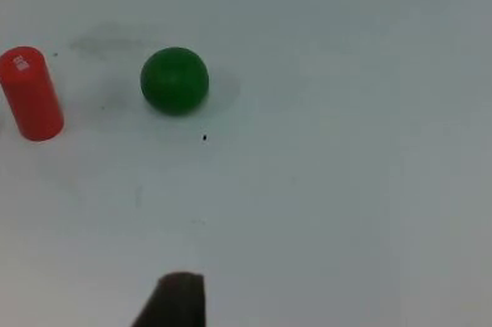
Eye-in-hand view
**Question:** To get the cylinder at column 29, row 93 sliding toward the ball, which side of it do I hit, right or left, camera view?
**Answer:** Left.

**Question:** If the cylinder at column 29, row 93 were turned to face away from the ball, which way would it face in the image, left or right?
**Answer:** Left.

